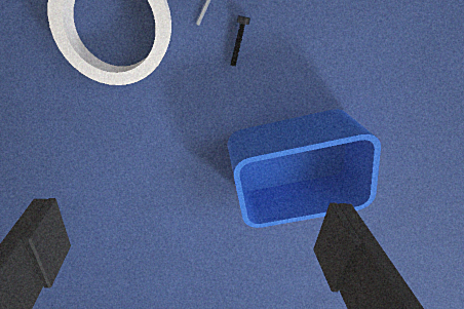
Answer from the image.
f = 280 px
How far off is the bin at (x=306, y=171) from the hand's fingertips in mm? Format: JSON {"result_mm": 276}
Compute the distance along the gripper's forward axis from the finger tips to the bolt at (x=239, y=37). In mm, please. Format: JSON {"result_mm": 206}
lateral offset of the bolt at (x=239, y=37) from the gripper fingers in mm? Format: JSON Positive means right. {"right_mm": 39}
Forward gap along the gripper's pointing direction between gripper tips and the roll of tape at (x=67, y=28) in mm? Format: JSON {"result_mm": 195}
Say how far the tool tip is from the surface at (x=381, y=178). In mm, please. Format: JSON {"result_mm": 337}
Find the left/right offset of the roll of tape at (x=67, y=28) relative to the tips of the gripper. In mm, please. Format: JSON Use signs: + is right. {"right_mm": -109}
